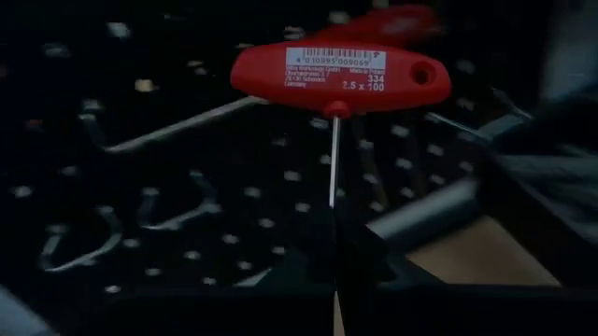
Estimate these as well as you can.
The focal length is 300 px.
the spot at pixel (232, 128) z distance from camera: 0.204 metres
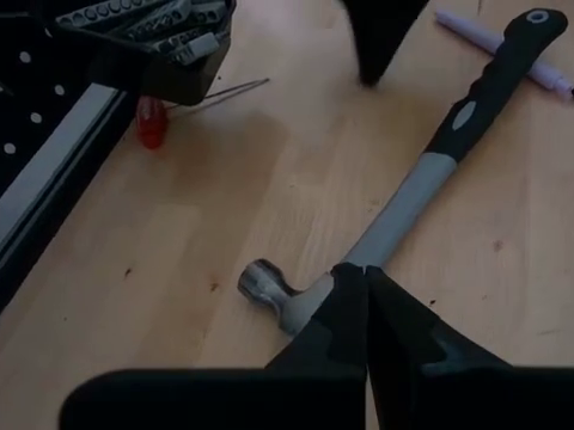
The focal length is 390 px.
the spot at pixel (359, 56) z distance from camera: 0.296 metres
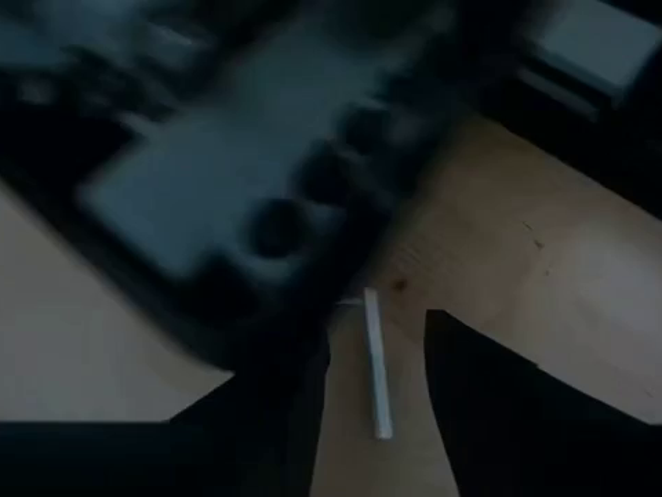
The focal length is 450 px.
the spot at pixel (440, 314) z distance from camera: 0.104 metres
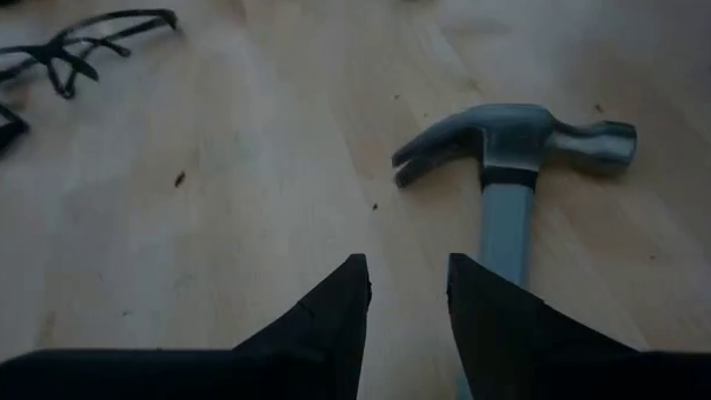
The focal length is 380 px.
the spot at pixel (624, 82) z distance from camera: 0.211 metres
